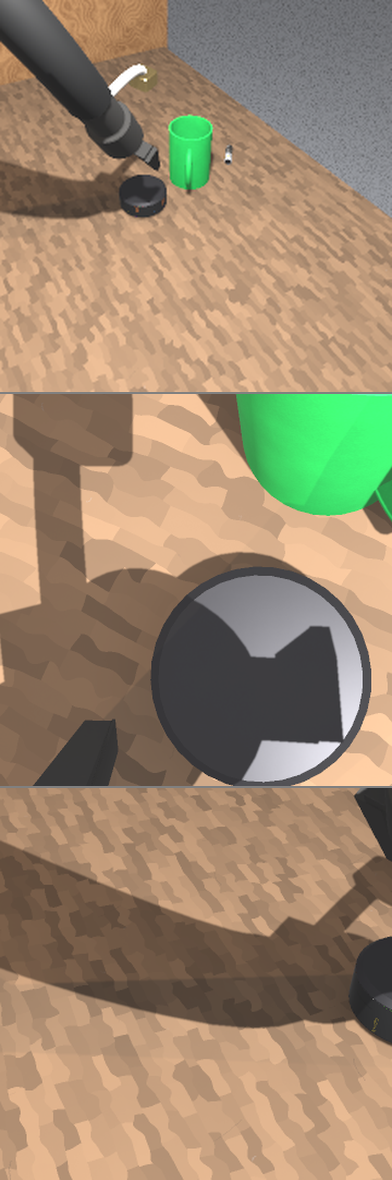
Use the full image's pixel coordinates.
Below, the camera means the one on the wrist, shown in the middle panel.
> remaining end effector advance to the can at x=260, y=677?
approx. 6.8 centimetres
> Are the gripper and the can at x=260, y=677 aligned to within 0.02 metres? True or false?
false
